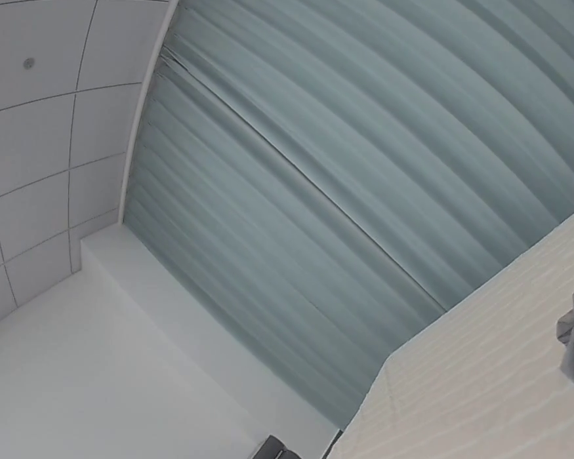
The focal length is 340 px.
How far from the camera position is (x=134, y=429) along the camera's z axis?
7.999 feet

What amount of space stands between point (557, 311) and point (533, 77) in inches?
44.70

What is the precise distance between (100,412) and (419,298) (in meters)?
2.611

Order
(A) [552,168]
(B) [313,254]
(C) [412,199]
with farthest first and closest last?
(B) [313,254] > (C) [412,199] > (A) [552,168]

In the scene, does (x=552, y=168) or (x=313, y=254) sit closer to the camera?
(x=552, y=168)

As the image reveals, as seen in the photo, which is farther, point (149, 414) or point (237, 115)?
point (149, 414)

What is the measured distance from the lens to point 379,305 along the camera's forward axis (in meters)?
1.997

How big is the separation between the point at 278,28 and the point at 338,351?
2.058 m

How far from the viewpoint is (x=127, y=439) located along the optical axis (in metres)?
2.369

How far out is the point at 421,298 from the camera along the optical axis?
1807mm

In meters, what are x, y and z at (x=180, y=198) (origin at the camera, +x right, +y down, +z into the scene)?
(-0.824, -0.255, 2.768)

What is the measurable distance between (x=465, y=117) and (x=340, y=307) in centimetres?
136.5

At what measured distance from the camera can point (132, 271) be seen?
3080 mm

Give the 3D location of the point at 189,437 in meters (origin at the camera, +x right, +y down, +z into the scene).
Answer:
(-0.901, 1.616, 2.523)

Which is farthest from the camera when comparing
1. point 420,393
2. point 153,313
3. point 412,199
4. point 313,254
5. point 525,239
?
point 153,313

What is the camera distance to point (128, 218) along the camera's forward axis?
3326mm

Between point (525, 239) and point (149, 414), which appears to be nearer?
point (525, 239)

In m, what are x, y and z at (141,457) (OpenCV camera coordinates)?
(-1.264, 1.640, 2.296)

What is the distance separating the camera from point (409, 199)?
1.699 metres

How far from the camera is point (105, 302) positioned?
3148mm

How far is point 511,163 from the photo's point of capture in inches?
52.99

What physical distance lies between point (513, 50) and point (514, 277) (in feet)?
3.277

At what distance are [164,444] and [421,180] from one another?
267.8 centimetres
